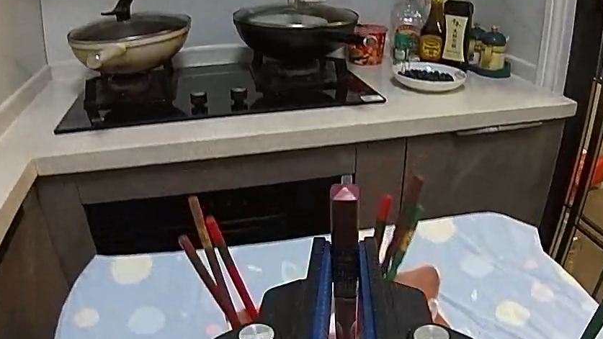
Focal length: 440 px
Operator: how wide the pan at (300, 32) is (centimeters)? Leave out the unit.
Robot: 15.4
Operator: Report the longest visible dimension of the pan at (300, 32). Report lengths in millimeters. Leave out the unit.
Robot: 285
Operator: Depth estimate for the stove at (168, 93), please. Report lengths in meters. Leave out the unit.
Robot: 1.016
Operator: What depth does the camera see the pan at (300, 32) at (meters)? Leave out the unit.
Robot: 1.004
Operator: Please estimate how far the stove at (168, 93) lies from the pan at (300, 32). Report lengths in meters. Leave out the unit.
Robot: 0.353
